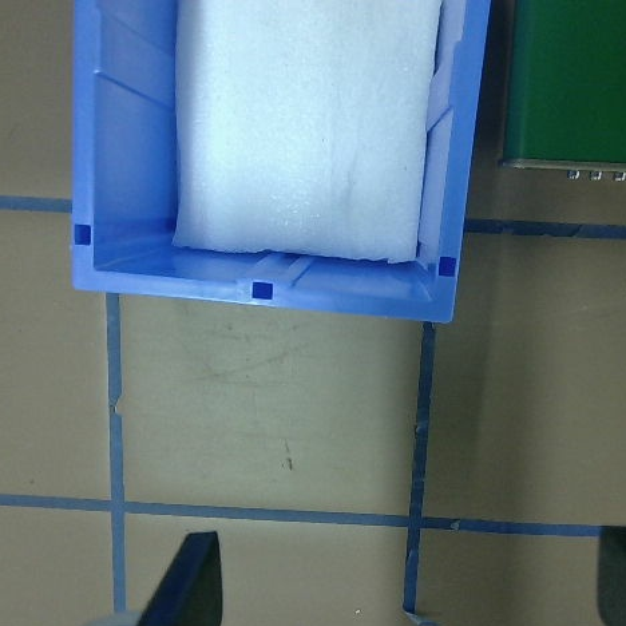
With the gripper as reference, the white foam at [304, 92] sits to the left.
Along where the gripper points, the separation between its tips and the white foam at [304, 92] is 264 mm.
